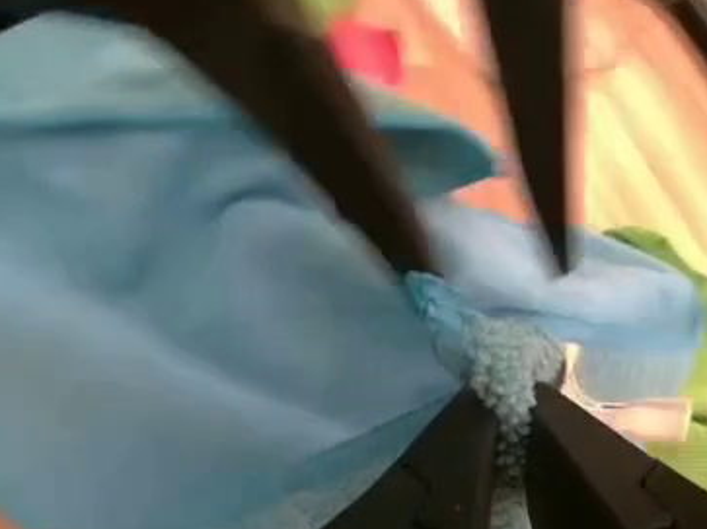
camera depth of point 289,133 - 9.9 cm
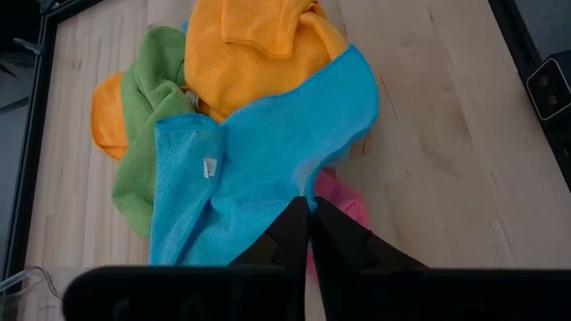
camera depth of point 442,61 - 32.0 cm
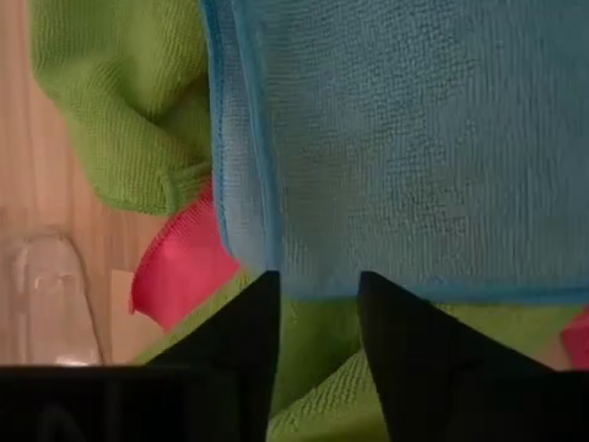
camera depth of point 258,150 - 13.6 cm
